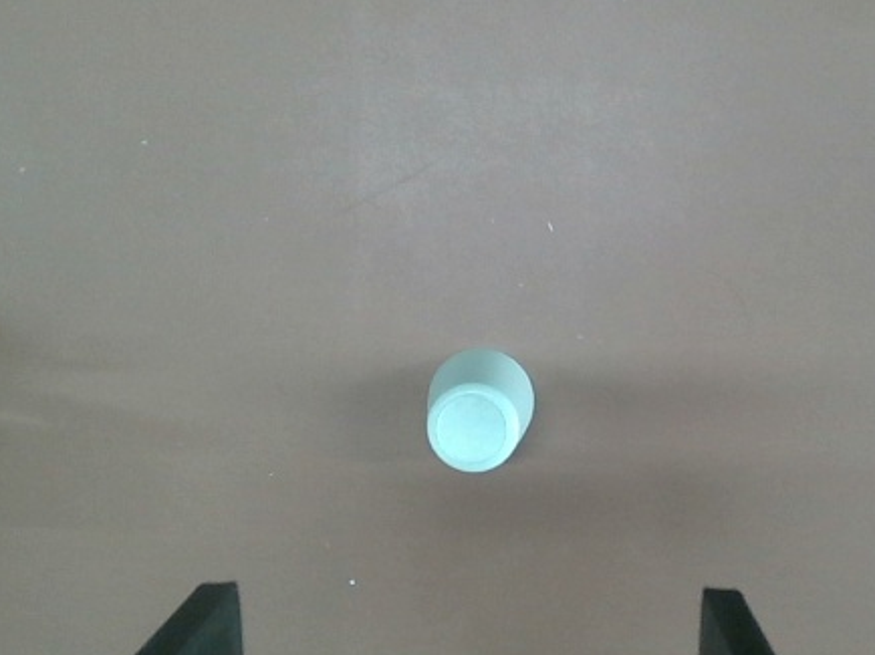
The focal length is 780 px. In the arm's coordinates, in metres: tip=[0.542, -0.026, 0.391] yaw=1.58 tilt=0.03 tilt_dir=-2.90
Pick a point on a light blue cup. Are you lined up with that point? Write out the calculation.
Light blue cup: at (478, 396)
Where the gripper would land: (515, 361)
Gap right in the image ~ -0.021 m
Gap up in the image ~ -0.011 m
Image right, in the arm's axes = (cos(yaw), sin(yaw)) = (cos(1.58), sin(1.58)) = (-0.009, 1.000)
Image up, in the arm's axes = (-sin(yaw), cos(yaw)) = (-1.000, -0.009)
Move = gap right * image right + gap up * image up = -0.021 * (-0.009, 1.000) + (-0.011) * (-1.000, -0.009) = (0.011, -0.021) m
Goal = tip + move = (0.542, -0.026) + (0.011, -0.021) = (0.553, -0.047) m
Distance to move = sqrt(0.011**2 + (-0.021)**2) = 0.024 m
Lined up (within 0.02 m)? 0.024 >= 0.02, so no
